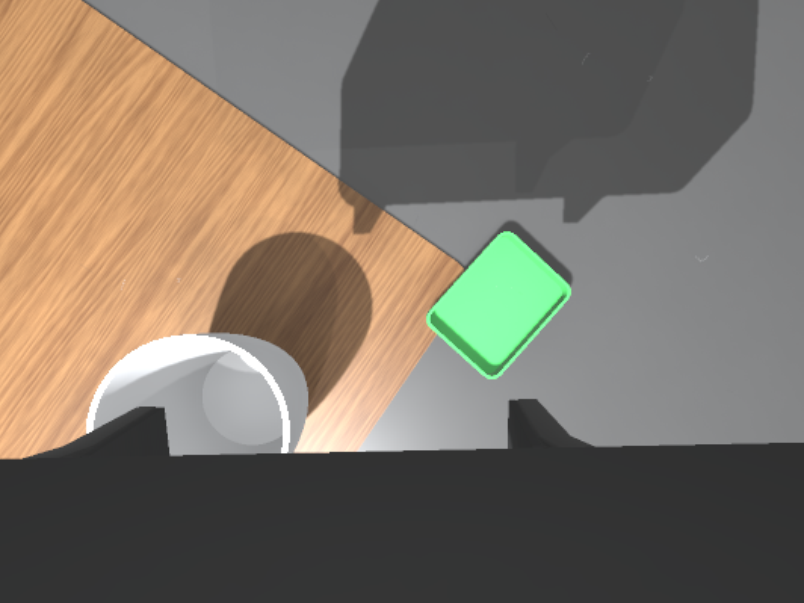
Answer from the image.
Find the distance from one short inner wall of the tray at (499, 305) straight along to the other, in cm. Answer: 6.7 cm.
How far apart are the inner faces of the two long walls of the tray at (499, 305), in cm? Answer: 5.0 cm.
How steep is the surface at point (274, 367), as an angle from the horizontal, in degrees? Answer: 89°.
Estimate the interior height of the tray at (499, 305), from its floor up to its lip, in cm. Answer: 1.0 cm.
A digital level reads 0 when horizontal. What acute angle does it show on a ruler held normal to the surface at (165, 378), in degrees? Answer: 6°.
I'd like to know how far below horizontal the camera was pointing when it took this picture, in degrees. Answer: 89°.
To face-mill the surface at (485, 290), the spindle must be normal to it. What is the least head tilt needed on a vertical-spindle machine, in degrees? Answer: 0°.
